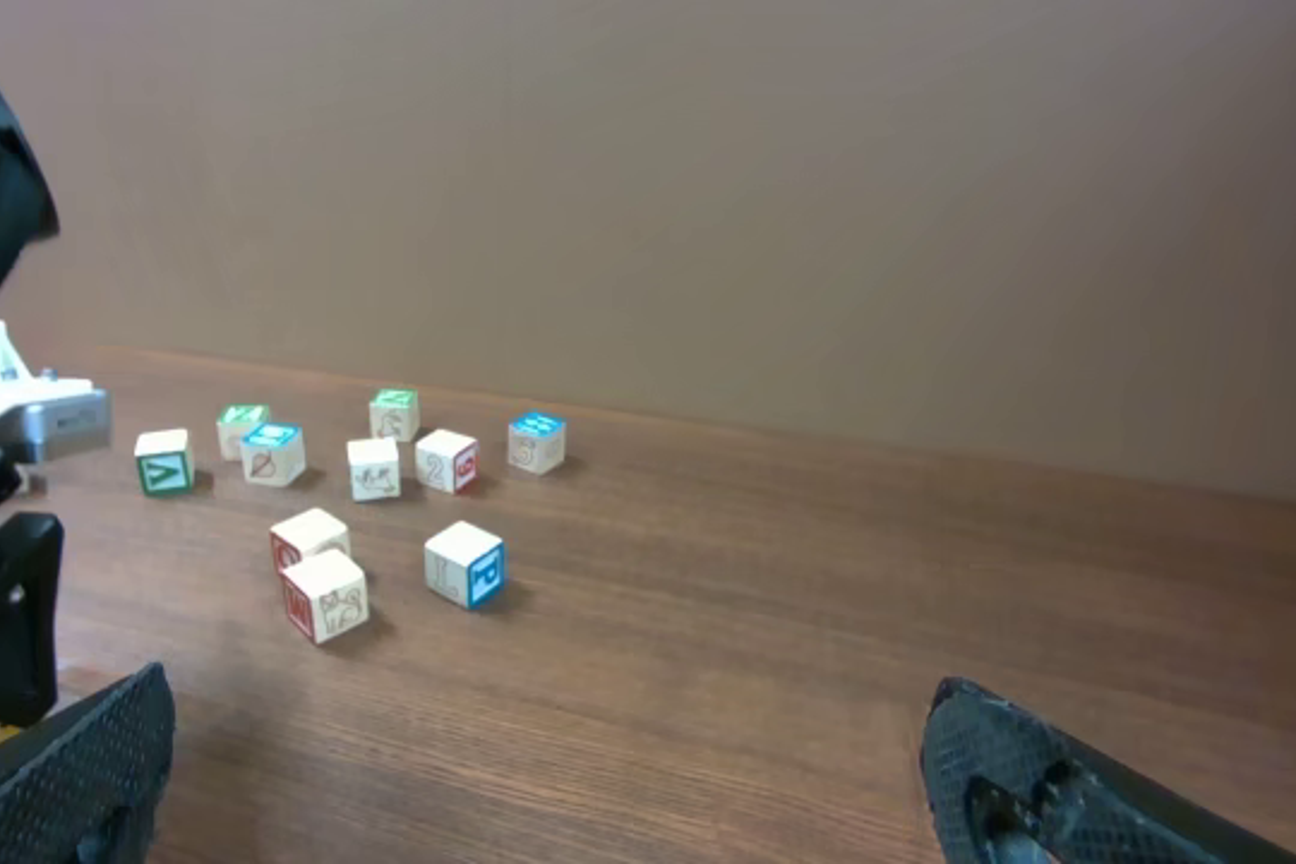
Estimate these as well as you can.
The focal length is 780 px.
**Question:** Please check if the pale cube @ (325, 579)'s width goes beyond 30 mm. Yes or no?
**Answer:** yes

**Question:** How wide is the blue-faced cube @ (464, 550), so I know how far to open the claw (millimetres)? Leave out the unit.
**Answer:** 45

